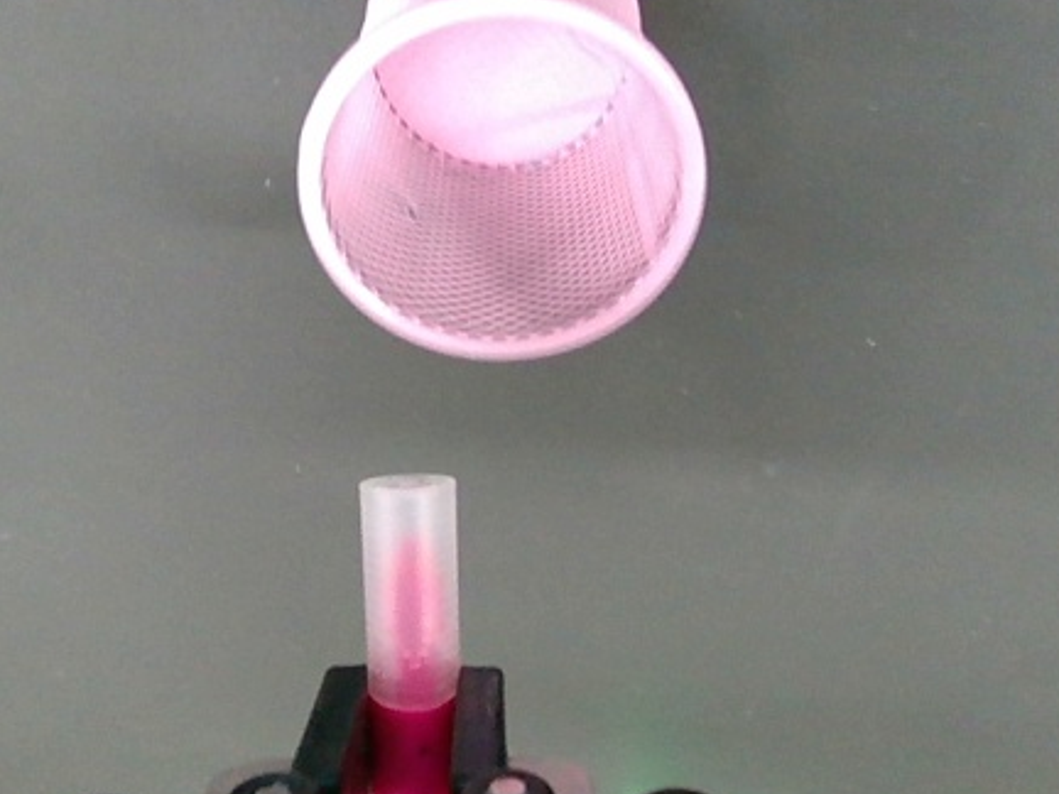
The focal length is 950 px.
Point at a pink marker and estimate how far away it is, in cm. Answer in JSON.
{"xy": [405, 510], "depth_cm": 15.5}
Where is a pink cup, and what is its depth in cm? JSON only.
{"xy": [503, 172], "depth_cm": 30.4}
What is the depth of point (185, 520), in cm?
42.8
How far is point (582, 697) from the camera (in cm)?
51.3
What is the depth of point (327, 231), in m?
0.219
